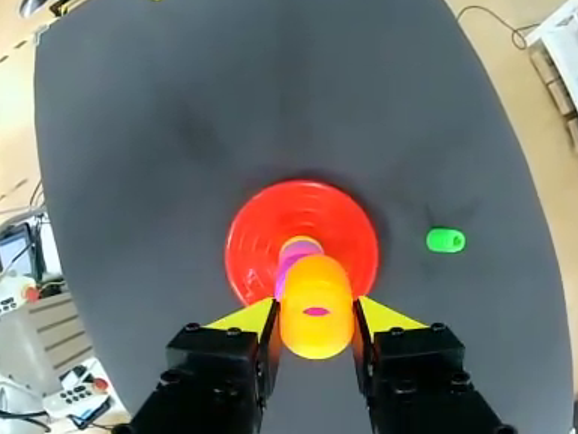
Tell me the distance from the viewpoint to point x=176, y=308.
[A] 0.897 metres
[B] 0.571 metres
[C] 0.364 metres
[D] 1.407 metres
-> C
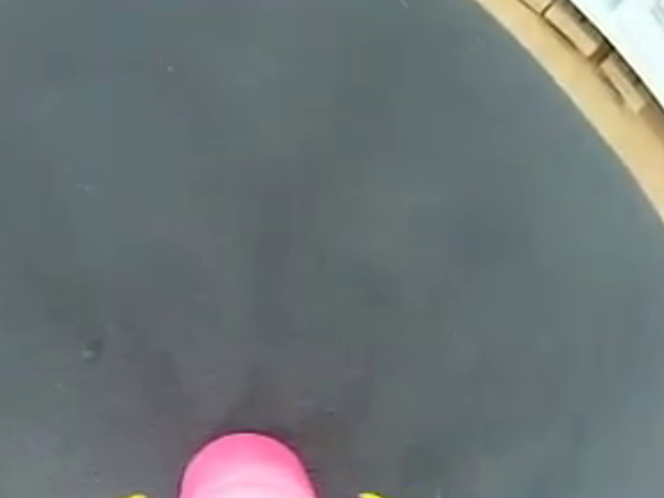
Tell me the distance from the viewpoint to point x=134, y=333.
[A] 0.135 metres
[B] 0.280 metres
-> A
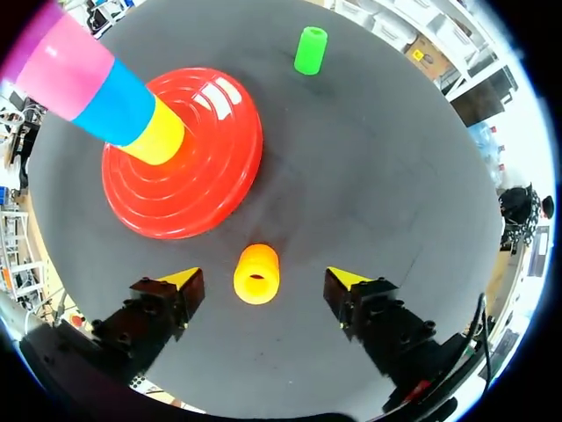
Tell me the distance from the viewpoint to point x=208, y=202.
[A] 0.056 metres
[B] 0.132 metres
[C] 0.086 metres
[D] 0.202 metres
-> B
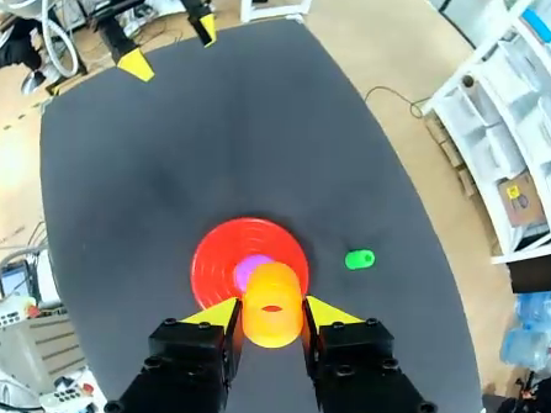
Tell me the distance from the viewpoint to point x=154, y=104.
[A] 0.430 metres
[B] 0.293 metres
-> A
